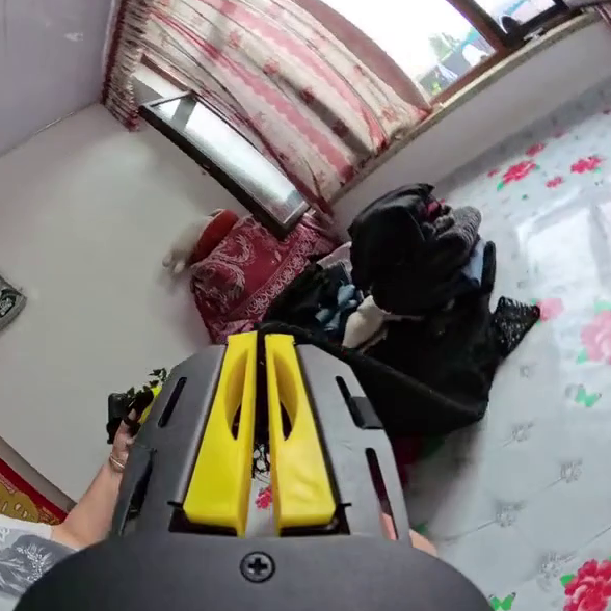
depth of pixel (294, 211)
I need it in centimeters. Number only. 235.0
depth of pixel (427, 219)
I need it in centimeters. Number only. 90.9
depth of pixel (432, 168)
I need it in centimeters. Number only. 180.9
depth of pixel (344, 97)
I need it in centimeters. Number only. 183.3
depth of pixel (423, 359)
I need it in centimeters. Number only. 79.3
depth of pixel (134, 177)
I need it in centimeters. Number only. 219.2
